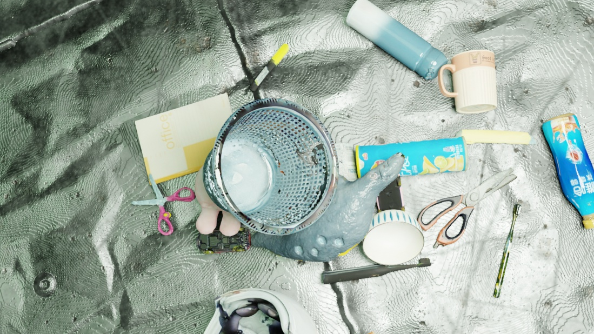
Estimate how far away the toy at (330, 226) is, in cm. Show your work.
Opposite edges: (254, 246), (401, 153)
Physical size across the view: about 31.8 cm
Size in the image = sqrt((401 - 254)^2 + (246 - 153)^2) = 174 px
Focal length: about 500 px
Distance = focal length * physical size / size in the image = 500 * 31.8 / 174 = 91.4 cm
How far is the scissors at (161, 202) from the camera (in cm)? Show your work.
Opposite edges: (189, 187), (160, 233)
Physical size across the view: about 11.2 cm
Size in the image = sqrt((189 - 160)^2 + (233 - 187)^2) = 54 px
Distance = focal length * physical size / size in the image = 500 * 11.2 / 54 = 103.7 cm
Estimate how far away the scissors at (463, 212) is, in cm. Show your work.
Opposite edges: (420, 225), (517, 177)
Physical size across the view: about 21.2 cm
Size in the image = sqrt((517 - 420)^2 + (225 - 177)^2) = 108 px
Distance = focal length * physical size / size in the image = 500 * 21.2 / 108 = 98.1 cm
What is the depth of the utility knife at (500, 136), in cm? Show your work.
Opposite edges: (457, 136), (532, 136)
Physical size across the view: about 14.8 cm
Size in the image = 532 - 457 = 75 px
Distance = focal length * physical size / size in the image = 500 * 14.8 / 75 = 98.7 cm
